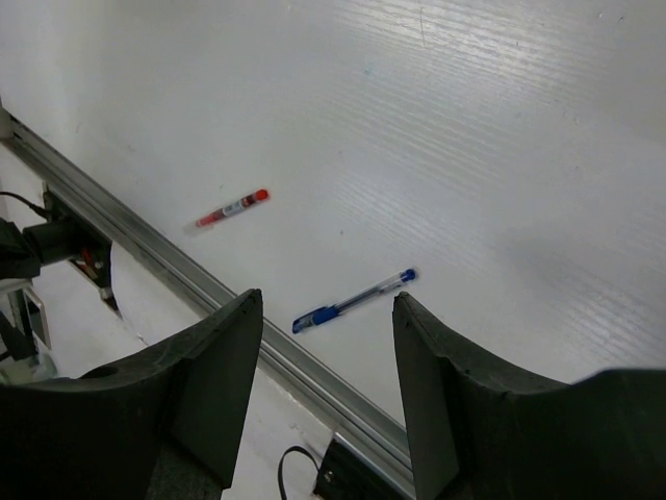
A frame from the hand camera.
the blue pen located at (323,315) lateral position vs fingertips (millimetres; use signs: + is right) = -12
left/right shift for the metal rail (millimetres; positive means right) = 24
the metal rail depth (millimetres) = 384
